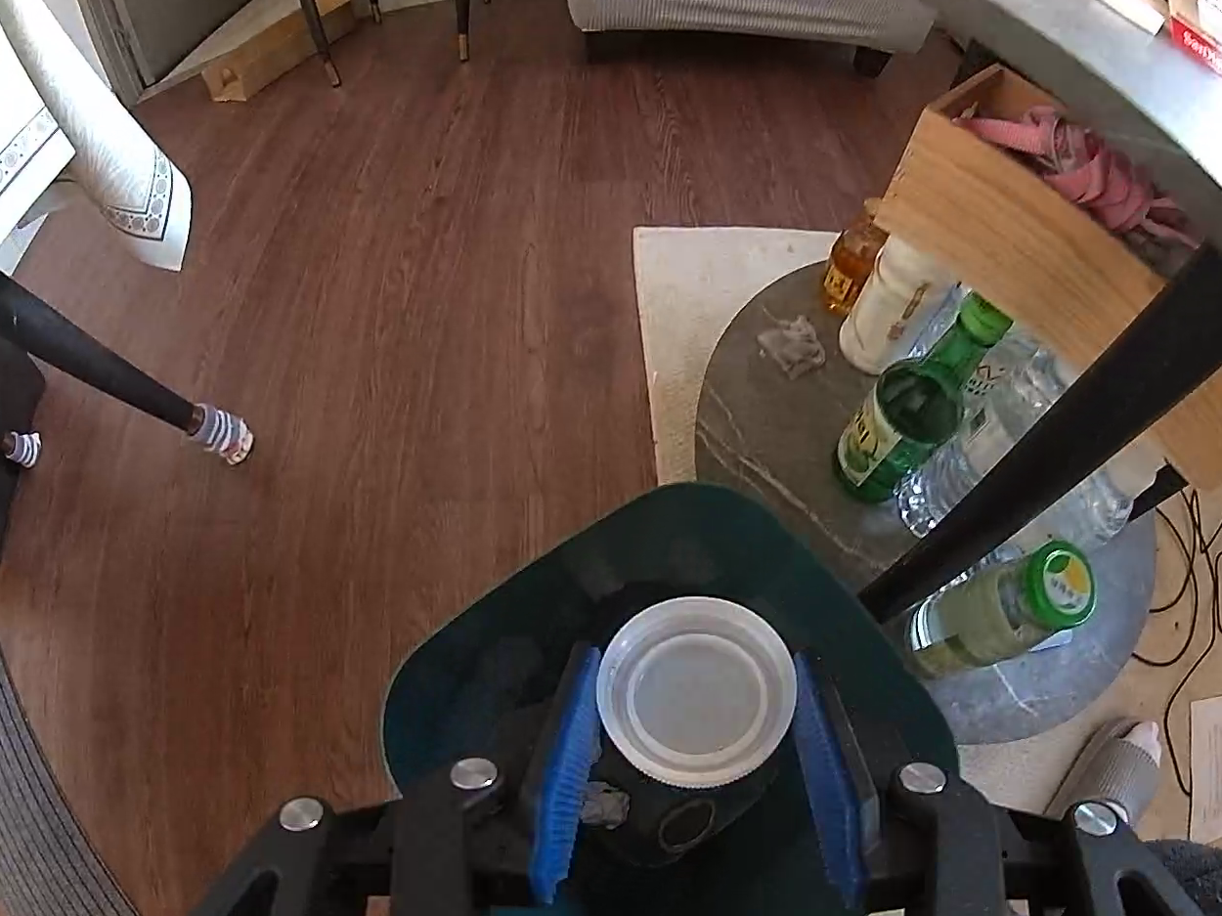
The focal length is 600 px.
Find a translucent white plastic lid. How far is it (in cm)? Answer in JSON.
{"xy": [697, 683], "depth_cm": 11.8}
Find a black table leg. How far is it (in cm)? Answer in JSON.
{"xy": [1099, 428], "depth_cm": 16.2}
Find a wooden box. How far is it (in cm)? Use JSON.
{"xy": [957, 198], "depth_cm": 24.3}
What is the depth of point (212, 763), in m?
0.43
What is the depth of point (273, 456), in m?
0.56
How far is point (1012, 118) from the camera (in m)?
0.27
